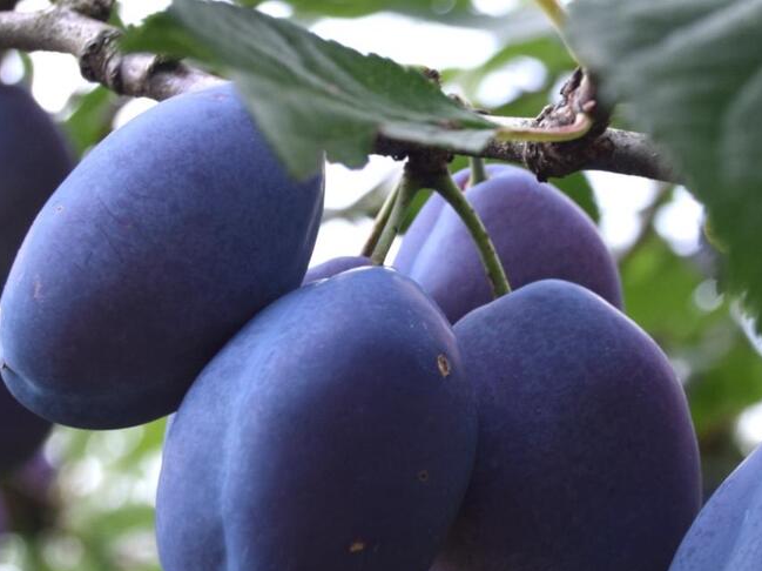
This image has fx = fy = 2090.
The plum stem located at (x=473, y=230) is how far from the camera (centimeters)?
Roughly 24.9 cm.
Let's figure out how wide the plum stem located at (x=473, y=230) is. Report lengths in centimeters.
I'd put it at 0.2 cm.
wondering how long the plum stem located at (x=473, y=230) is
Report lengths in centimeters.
1.6 cm end to end.
